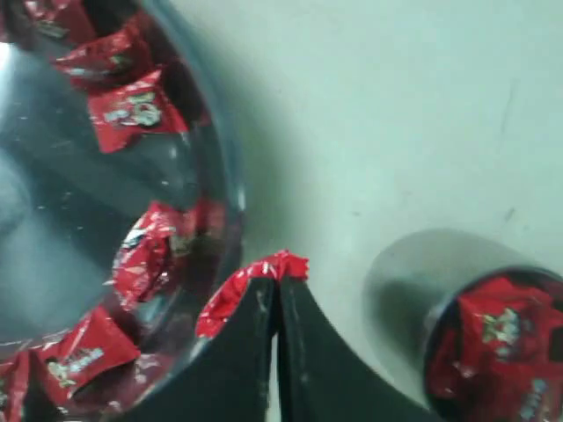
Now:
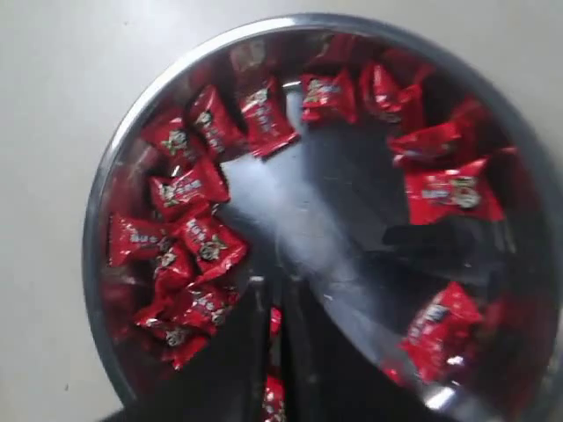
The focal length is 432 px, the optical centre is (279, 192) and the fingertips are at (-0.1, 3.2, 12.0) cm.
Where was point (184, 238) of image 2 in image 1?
out of view
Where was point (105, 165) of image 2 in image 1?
out of view
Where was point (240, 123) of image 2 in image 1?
out of view
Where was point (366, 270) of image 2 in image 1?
[60, 214]
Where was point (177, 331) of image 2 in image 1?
out of view
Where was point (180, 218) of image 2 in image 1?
out of view
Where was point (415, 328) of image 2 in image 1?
[116, 260]
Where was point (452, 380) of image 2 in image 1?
[160, 294]
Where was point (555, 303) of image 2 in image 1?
[226, 193]
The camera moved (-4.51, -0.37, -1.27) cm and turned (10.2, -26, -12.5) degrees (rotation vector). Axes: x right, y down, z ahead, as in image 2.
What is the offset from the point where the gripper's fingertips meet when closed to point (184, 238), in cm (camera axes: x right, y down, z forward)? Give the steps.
Match in image 1: out of view, so can't triangulate
Estimated depth ≈ 24.4 cm
Right of the camera = (x - centre x) × depth / focal length = (184 - 279) × 24.4 / 432 = -5.4 cm
Down from the camera = (y - centre y) × depth / focal length = (238 - 192) × 24.4 / 432 = 2.6 cm
Offset = (right, down, depth) - fingertips = (-5.4, 2.6, 24.4) - (-0.1, 3.2, 12.0) = (-5.3, -0.6, 12.4) cm
Between the fingers? no
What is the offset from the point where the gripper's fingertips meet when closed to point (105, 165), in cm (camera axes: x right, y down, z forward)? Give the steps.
Match in image 1: out of view, so can't triangulate
Estimated depth ≈ 23.8 cm
Right of the camera = (x - centre x) × depth / focal length = (105 - 279) × 23.8 / 432 = -9.6 cm
Down from the camera = (y - centre y) × depth / focal length = (165 - 192) × 23.8 / 432 = -1.5 cm
Offset = (right, down, depth) - fingertips = (-9.6, -1.5, 23.8) - (-0.1, 3.2, 12.0) = (-9.5, -4.7, 11.8) cm
Between the fingers? no
